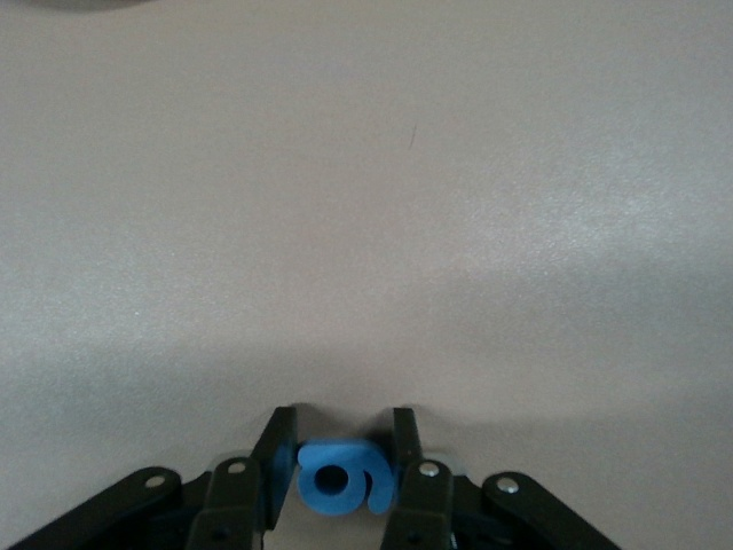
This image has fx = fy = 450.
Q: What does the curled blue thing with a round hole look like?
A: A lowercase letter, like an a
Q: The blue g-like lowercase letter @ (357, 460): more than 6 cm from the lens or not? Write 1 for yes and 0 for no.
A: 1
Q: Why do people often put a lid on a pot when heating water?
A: A lid keeps the heat in, so the water boils faster.
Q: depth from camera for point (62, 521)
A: 9.4 cm.
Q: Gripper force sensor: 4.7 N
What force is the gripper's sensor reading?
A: The gripper's force sensor reads 4.7 N.
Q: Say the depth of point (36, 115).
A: 16.8 cm.
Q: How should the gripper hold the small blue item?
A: Pinch it gently by its sides
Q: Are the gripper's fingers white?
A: No, the gripper's fingers are black.
